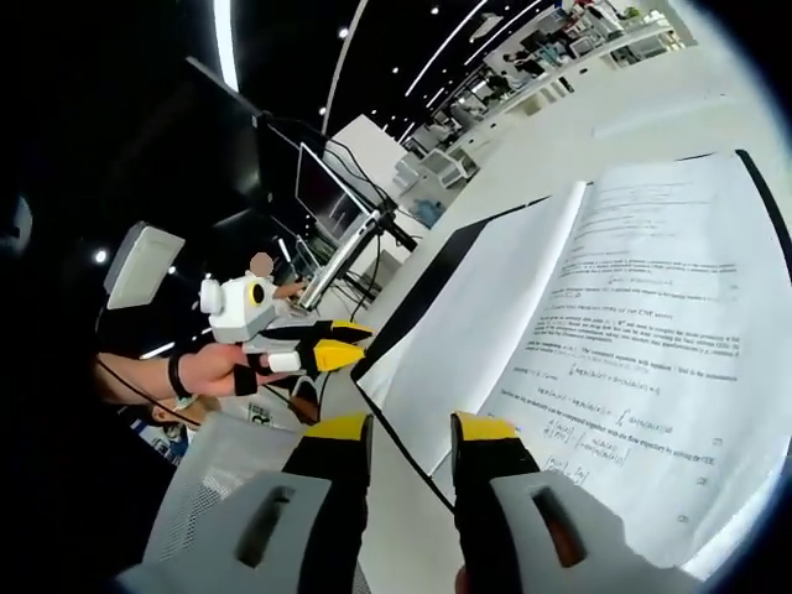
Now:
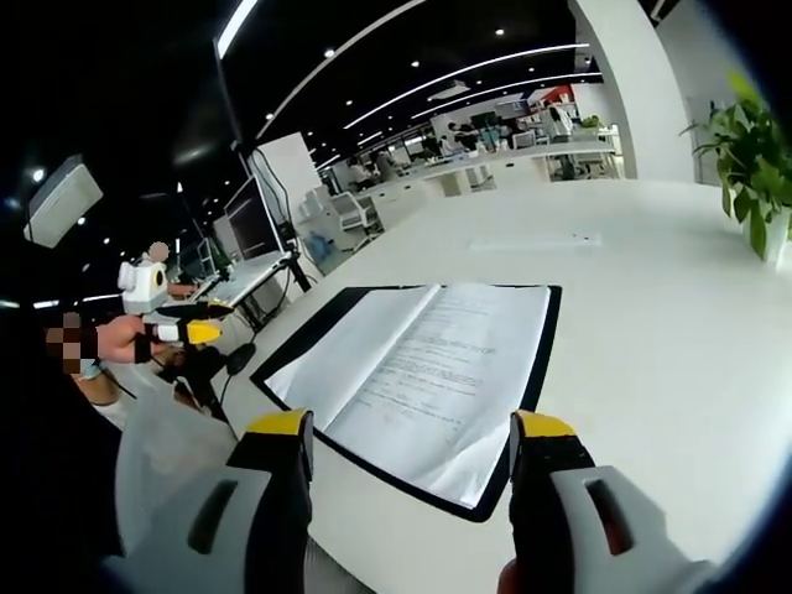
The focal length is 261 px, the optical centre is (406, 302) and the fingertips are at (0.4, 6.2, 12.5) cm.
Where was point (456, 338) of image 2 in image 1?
[657, 254]
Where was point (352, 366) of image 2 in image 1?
[482, 336]
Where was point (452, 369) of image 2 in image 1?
[675, 321]
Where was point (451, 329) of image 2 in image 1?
[641, 240]
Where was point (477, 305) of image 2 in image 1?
[659, 192]
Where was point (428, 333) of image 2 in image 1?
[604, 254]
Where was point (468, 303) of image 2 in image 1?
[645, 193]
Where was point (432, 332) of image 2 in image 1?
[610, 250]
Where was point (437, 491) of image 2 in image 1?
out of view
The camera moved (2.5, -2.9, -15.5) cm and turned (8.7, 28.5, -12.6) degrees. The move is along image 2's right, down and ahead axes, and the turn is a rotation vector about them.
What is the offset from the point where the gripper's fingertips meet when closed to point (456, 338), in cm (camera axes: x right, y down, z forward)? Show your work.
Same point in image 1: (657, 254)
Lens distortion: too large to triangulate
Depth ≈ 31.9 cm
Right of the camera = (x − centre x) × depth ÷ focal length = (456 − 406) × 31.9 ÷ 261 = 6.1 cm
Down from the camera = (y − centre y) × depth ÷ focal length = (338 − 302) × 31.9 ÷ 261 = 4.4 cm
Offset = (right, down, depth) − fingertips = (6.1, 4.4, 31.9) − (0.4, 6.2, 12.5) = (5.7, -1.8, 19.4) cm
Between the fingers? no
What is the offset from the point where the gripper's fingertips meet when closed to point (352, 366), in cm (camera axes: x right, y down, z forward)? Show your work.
Same point in image 1: (482, 336)
Lens distortion: too large to triangulate
Depth ≈ 35.2 cm
Right of the camera ≈ -7.6 cm
Down from the camera ≈ 8.9 cm
Offset = (right, down, depth) − fingertips = (-7.6, 8.9, 35.2) − (0.4, 6.2, 12.5) = (-8.0, 2.7, 22.7) cm
Between the fingers? no
